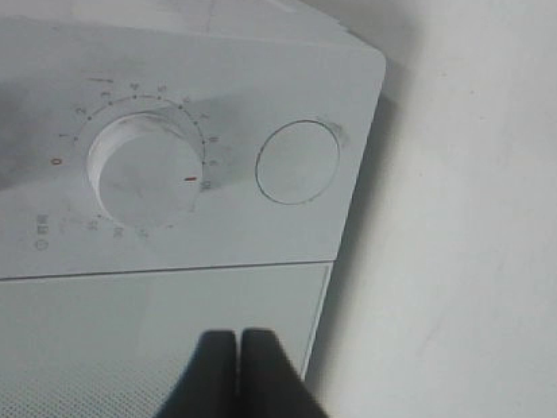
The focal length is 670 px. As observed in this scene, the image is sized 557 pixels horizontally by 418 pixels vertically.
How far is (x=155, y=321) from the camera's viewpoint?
0.268 metres

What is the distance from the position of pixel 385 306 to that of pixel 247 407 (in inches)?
7.62

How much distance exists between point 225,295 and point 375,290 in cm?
6.4

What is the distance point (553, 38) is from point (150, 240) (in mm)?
150

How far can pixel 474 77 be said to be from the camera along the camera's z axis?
0.779ft

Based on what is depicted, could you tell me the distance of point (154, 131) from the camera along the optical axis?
0.214 m

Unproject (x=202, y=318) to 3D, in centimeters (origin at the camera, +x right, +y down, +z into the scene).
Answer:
(-3.1, 4.5, 27.7)

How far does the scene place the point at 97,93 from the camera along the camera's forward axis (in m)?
0.217

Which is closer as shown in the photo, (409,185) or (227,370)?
(227,370)

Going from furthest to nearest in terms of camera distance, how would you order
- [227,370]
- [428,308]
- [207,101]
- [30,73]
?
[428,308]
[207,101]
[30,73]
[227,370]

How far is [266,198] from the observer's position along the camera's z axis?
26.1cm

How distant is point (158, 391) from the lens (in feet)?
0.937

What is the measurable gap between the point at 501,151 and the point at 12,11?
161 mm

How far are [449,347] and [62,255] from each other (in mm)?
143

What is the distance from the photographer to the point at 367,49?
0.821 ft

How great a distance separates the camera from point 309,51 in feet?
0.792

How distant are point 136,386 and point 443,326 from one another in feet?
0.414

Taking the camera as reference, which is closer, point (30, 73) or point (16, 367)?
point (30, 73)

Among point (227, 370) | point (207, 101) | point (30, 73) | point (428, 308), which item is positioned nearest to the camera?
point (227, 370)

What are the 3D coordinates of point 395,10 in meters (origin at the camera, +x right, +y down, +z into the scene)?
(0.047, -0.081, 0.278)

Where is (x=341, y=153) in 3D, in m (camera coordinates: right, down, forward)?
(0.025, -0.022, 0.265)

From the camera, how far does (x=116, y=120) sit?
22.3cm
